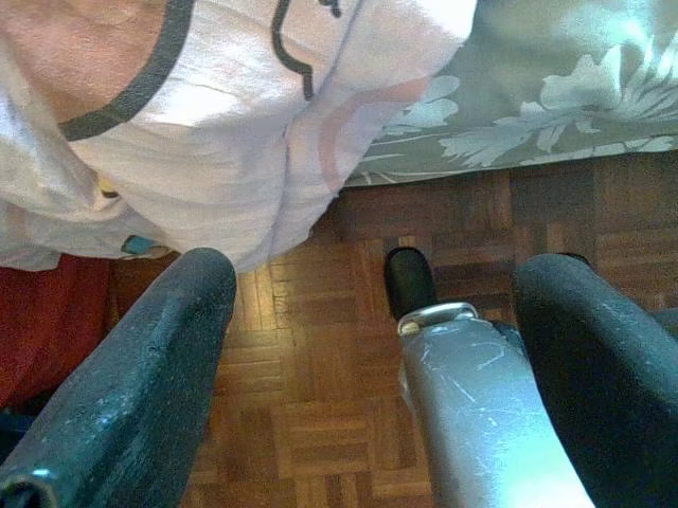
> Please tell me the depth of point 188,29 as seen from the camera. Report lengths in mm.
Roughly 165 millimeters.
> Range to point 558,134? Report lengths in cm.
Roughly 39.8 centimeters.
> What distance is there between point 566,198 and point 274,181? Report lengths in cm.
Roughly 56.4 centimeters.
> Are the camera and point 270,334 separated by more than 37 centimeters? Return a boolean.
True
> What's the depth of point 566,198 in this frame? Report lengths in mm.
Roughly 657 millimeters.
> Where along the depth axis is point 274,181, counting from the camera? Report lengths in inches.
Roughly 9.9 inches.
